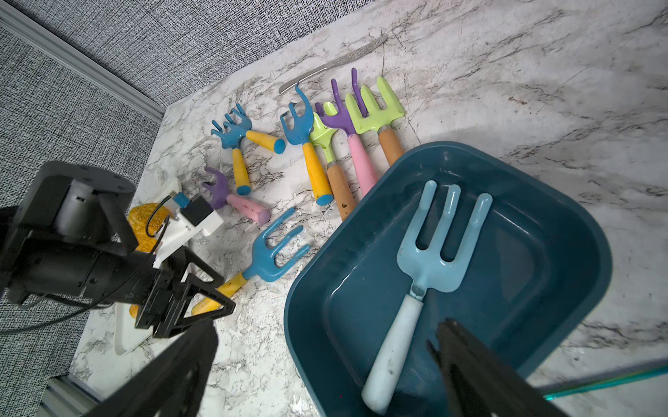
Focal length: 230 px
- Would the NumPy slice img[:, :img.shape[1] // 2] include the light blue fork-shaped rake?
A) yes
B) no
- B)
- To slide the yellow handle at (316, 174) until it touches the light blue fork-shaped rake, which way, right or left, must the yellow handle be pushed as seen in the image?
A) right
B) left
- A)
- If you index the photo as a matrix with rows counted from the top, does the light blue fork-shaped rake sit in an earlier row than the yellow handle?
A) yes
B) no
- B)
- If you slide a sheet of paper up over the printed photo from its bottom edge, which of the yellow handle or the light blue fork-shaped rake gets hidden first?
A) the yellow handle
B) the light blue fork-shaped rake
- B)
